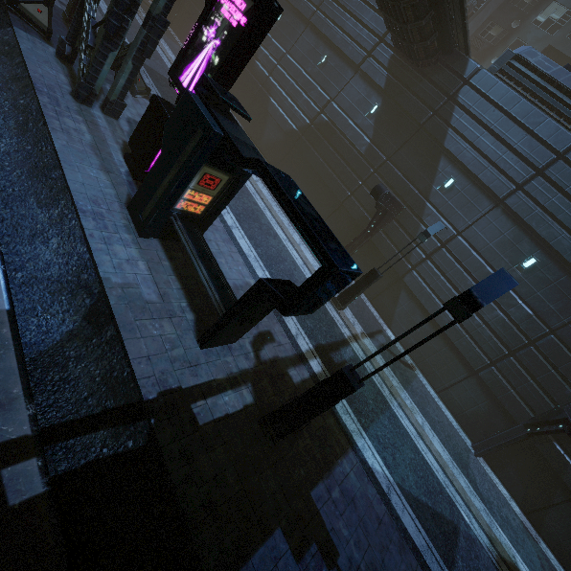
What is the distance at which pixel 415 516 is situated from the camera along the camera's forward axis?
8.56 metres

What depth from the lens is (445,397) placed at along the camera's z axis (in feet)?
52.2

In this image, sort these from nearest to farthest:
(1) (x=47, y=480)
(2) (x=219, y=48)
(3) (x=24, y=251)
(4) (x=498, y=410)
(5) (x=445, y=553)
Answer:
(1) (x=47, y=480) → (3) (x=24, y=251) → (2) (x=219, y=48) → (5) (x=445, y=553) → (4) (x=498, y=410)

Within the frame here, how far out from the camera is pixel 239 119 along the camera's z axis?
2468cm

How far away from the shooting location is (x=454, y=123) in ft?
51.3

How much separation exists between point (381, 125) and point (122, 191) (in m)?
15.6

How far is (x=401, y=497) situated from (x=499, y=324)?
9.93 m

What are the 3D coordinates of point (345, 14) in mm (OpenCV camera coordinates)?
(3872, -17449, 19288)

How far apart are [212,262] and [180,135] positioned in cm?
308

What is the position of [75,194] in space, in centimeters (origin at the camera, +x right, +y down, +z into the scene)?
(-504, -221, 745)

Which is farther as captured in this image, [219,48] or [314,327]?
[314,327]

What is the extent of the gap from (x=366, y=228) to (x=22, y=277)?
1515cm

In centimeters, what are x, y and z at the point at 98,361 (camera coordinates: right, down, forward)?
(-351, 142, 588)

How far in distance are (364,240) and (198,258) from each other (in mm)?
12708

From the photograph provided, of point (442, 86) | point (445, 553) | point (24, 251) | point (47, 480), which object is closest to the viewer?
point (47, 480)

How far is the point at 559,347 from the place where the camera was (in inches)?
519

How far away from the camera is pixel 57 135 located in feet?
27.3

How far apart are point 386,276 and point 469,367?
6261mm

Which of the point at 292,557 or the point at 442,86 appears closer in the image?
the point at 292,557

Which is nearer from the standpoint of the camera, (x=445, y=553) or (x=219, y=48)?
(x=219, y=48)

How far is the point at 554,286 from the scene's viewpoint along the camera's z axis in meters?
13.5

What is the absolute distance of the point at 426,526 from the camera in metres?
8.64

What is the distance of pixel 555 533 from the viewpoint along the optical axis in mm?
13387
